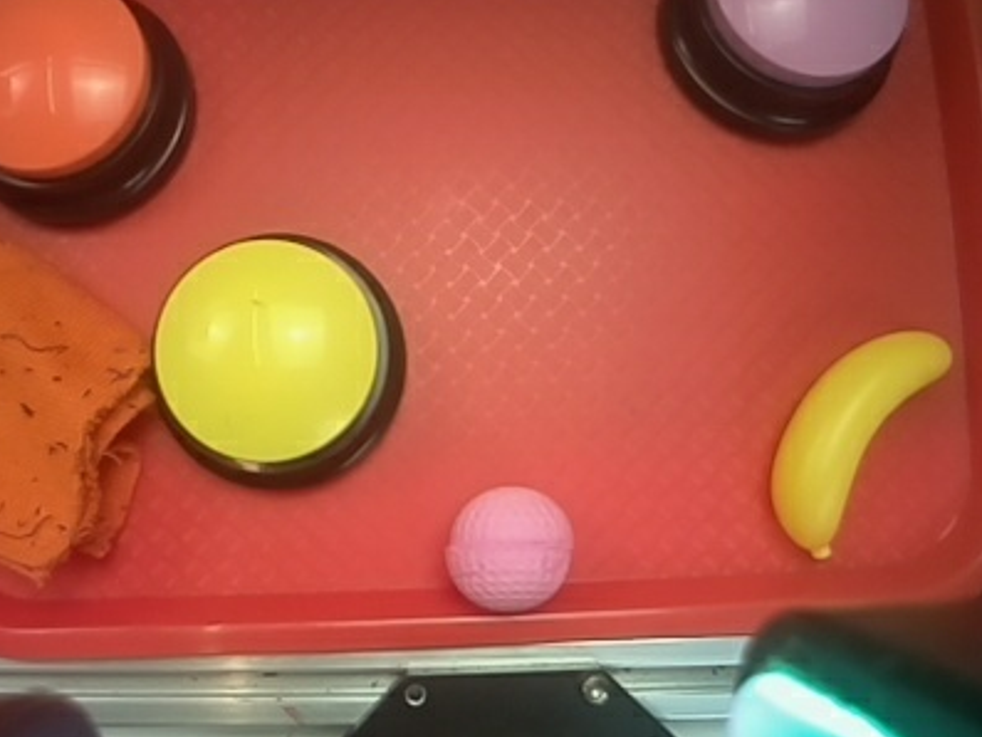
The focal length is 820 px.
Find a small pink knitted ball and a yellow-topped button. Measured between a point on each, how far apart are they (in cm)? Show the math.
Small pink knitted ball: at (513, 552), depth ~ 25.5 cm
Yellow-topped button: at (273, 359), depth ~ 24.9 cm
Offset in the image plane ~ 9.5 cm
Depth offset = 25.5 - 24.9 = 0.6 cm
Total distance = sqrt(offset in the image plane**2 + depth offset**2) = sqrt(9.5**2 + 0.6**2) = 9.5 cm
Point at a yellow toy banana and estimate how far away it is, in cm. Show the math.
Pixel: (852, 438)
Edge pixels: (783, 527), (908, 331)
Size in the image = sqrt((908 - 783)**2 + (527 - 331)**2) = 232 px
Physical size ~ 8.1 cm
Distance from the camera = focal length * physical size / size in the image = 820 * 8.1 / 232 = 28.6 cm
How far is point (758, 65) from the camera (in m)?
0.268
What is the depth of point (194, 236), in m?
0.287
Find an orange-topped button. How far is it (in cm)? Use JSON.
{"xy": [58, 87], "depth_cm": 25.3}
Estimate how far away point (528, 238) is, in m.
0.290
